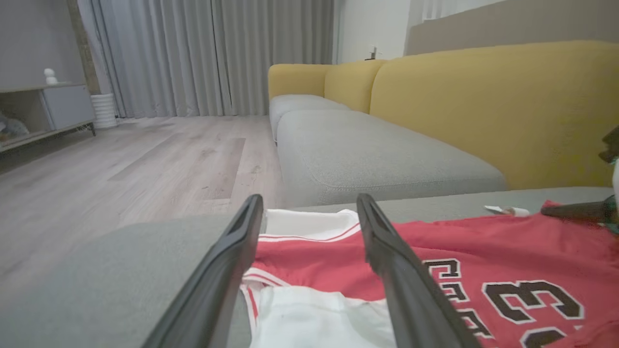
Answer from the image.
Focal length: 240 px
Question: Assess if the point at column 542, row 114 is at a larger distance from the camera than the jersey at pixel column 484, row 242.
1: No 2: Yes
Answer: 2

Question: What's nearer the camera in this picture, the point at column 156, row 133 or the point at column 295, row 311?
1: the point at column 156, row 133 2: the point at column 295, row 311
Answer: 2

Question: Would the point at column 506, row 269 be farther from the viewpoint than the point at column 169, row 93?
1: Yes 2: No
Answer: 2

Question: For this image, determine the depth of the point at column 408, row 264.
1: 70 mm 2: 122 mm
Answer: 1

Question: How far does the camera sit from the point at column 312, row 90?
1: 5537 mm 2: 1770 mm 3: 2588 mm 4: 3786 mm
Answer: 3

Question: Not the pixel distance, the real one: how far is the point at column 542, row 114 from the jersey at pixel column 484, row 242?
1: 277 mm 2: 575 mm
Answer: 2

Question: what's the real distance the point at column 506, row 269 to the point at column 169, row 93
1: 947 mm 2: 1887 mm 3: 7491 mm 4: 3760 mm
Answer: 4

Question: Can you estimate how far the point at column 408, row 264 is from the point at column 312, row 90?
1: 4580 mm 2: 2732 mm 3: 1630 mm
Answer: 2

